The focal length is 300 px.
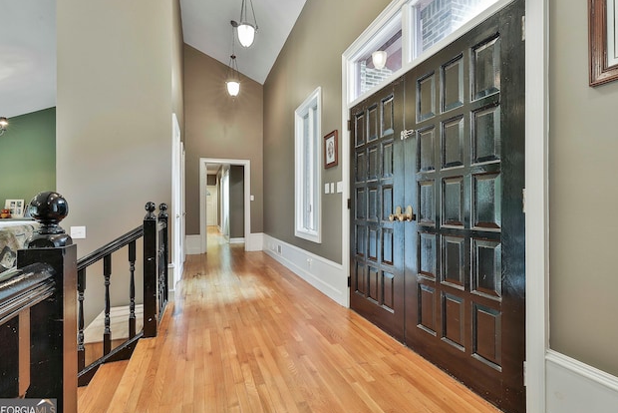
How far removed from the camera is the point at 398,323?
2.25 metres

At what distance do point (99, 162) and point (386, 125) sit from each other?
287 cm

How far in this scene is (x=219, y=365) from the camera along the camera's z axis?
193 cm

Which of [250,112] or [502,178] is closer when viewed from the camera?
[502,178]

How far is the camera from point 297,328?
2515 mm

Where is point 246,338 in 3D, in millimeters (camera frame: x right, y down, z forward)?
(-475, 1008, 2327)

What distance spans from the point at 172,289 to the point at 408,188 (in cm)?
271

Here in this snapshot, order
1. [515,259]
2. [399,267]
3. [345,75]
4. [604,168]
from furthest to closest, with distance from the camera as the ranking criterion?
[345,75] > [399,267] > [515,259] > [604,168]

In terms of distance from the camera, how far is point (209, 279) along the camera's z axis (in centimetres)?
425

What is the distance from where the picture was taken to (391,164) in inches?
92.3

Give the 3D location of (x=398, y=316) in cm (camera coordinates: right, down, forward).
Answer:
(66, 82, 225)

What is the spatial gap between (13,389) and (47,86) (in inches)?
289

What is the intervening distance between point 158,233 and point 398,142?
7.34ft

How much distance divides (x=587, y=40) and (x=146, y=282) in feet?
9.54

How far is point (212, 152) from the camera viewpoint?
6.66 meters

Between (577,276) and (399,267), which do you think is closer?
(577,276)

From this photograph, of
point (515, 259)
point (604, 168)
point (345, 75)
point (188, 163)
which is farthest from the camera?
point (188, 163)

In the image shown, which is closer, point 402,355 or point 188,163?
point 402,355

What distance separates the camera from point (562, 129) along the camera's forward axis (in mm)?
1254

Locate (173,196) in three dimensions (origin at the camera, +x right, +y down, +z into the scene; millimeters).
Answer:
(-1544, -119, 3498)

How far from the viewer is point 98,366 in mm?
2272

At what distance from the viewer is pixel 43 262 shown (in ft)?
2.65

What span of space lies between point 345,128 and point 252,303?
2.03 m
